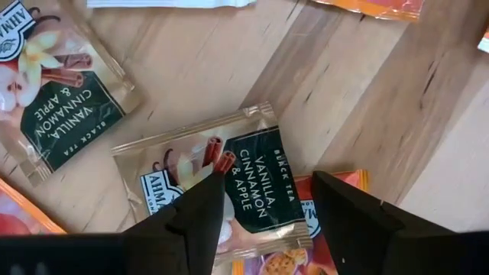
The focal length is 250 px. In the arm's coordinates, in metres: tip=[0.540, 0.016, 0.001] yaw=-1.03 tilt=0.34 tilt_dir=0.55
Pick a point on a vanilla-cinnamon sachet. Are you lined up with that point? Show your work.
Vanilla-cinnamon sachet: pixel (228, 183)
Where the gripper would land: (271, 181)
Error right in the picture: about -0.019 m
Error up in the picture: about -0.002 m
Picture right, in the arm's axes = (cos(yaw), sin(yaw)) = (cos(-1.03), sin(-1.03)) = (0.515, -0.857)
Picture up, in the arm's axes = (-sin(yaw), cos(yaw)) = (0.857, 0.515)
Move = error right * picture right + error up * picture up = -0.019 * (0.515, -0.857) + (-0.002) * (0.857, 0.515) = (-0.011, 0.015) m
Target = tip + move = (0.540, 0.016) + (-0.011, 0.015) = (0.529, 0.031) m
Distance to move = sqrt((-0.011)^2 + 0.015^2) = 0.019 m
Lined up (within 0.02 m)? 0.019 < 0.02, so yes
